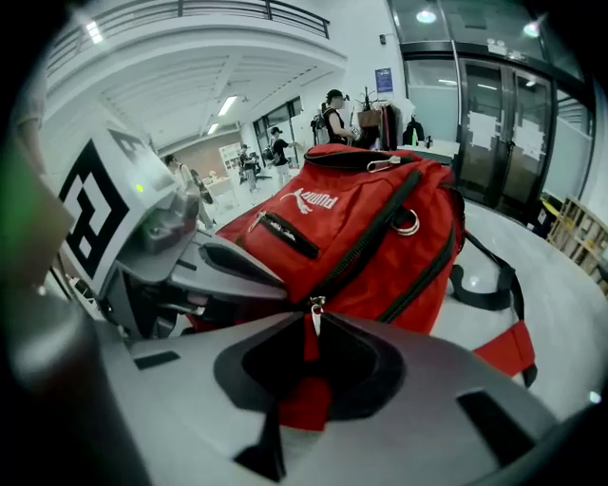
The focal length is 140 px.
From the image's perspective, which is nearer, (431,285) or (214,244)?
(431,285)

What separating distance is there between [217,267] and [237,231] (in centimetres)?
19.5

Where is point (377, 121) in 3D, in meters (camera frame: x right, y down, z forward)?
(1.015, -1.770, 1.632)

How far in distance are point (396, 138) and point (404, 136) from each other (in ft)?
0.411

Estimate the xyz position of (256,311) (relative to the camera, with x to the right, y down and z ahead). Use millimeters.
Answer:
(-42, 56, 104)

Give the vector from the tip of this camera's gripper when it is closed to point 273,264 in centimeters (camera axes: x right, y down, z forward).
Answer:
(-3.5, -2.6, 5.6)

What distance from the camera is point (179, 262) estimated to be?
7.4cm

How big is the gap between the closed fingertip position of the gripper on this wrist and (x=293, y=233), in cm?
8.7

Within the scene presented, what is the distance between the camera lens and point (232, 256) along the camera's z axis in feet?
0.421

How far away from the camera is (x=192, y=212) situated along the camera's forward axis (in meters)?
0.096

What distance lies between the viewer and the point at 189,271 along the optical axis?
7.4 centimetres

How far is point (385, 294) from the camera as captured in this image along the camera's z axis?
11.2 centimetres

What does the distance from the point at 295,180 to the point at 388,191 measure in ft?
0.559

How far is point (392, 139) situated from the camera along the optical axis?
5.756 feet

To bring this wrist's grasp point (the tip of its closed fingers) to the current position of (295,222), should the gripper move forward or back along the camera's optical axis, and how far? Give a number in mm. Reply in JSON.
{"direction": "forward", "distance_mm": 71}

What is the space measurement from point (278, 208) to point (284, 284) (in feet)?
0.360

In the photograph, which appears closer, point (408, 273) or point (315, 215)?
point (408, 273)

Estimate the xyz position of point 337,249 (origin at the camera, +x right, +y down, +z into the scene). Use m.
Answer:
(0.027, 0.007, 0.131)

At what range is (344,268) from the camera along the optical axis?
123 mm

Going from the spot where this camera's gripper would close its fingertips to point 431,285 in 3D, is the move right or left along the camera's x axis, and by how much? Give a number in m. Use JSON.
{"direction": "right", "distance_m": 0.110}

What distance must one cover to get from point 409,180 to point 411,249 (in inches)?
2.82

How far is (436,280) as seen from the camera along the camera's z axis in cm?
9.5

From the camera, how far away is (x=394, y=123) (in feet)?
5.294

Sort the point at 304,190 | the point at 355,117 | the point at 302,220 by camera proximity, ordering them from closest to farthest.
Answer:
the point at 302,220
the point at 304,190
the point at 355,117

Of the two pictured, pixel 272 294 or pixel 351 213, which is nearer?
pixel 272 294

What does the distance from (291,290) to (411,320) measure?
0.112 m

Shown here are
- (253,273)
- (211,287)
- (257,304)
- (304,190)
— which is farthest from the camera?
(304,190)
